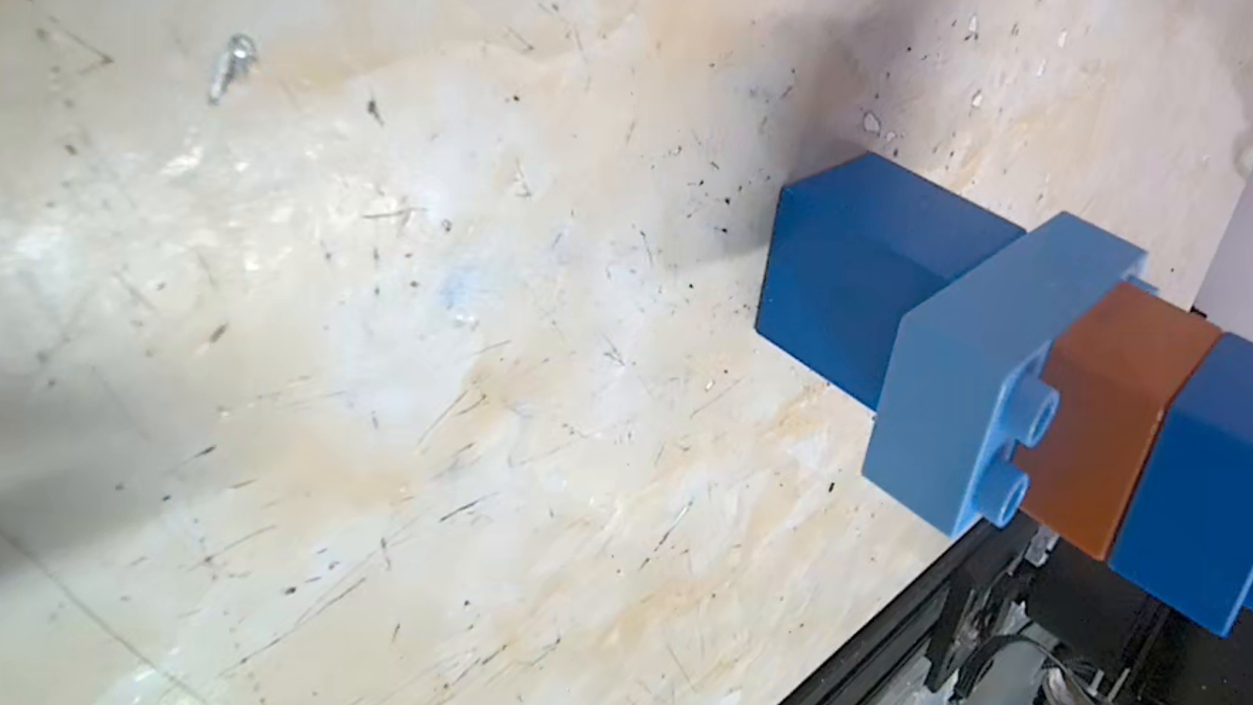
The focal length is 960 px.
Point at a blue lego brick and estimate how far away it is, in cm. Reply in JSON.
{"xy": [967, 402], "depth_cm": 14.9}
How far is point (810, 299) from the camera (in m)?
0.186
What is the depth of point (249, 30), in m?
0.093
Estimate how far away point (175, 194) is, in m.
0.094
